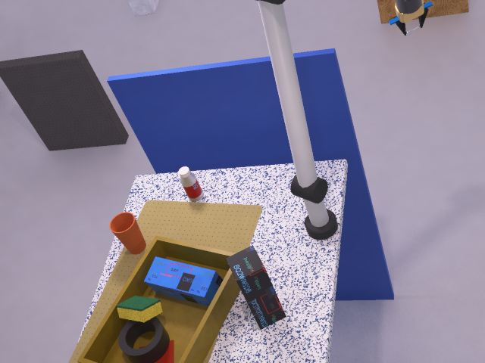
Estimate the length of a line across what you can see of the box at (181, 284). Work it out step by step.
Physical size ~ 9.0 cm
Edges: (178, 298), (187, 264)
Size in pixels = sqrt((187 - 178)**2 + (298 - 264)**2) = 35 px
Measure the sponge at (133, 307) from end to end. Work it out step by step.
Physical size ~ 11.3 cm
Edges: (116, 305), (162, 312)
Size in pixels = sqrt((162 - 116)**2 + (312 - 305)**2) = 47 px
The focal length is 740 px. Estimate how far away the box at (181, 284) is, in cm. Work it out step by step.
Depth = focal length * physical size / size in pixels = 740 * 9.0 / 35 = 190.3 cm
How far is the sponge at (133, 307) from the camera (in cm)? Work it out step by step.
Depth = focal length * physical size / size in pixels = 740 * 11.3 / 47 = 177.9 cm
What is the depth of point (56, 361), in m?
2.945
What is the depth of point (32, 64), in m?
3.448
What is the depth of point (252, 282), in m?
1.604
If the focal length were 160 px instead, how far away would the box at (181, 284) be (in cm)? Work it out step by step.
Depth = focal length * physical size / size in pixels = 160 * 9.0 / 35 = 41.1 cm
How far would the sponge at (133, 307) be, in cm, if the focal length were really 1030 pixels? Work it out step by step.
Depth = focal length * physical size / size in pixels = 1030 * 11.3 / 47 = 247.6 cm
